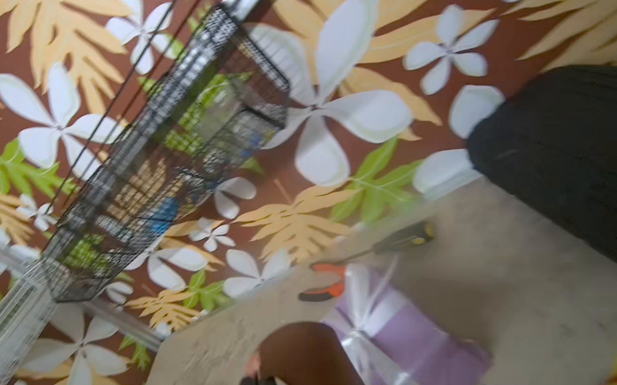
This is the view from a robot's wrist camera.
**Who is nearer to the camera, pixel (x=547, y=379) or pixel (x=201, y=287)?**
I'd say pixel (x=547, y=379).

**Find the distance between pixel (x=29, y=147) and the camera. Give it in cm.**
It's 52.1 centimeters away.

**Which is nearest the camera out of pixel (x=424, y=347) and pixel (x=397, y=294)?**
Closer: pixel (x=424, y=347)

